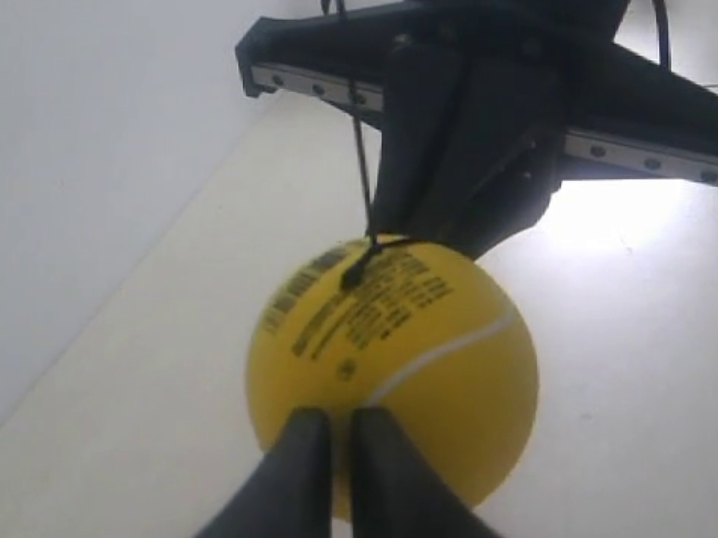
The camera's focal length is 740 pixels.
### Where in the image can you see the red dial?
not visible

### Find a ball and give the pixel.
column 391, row 371

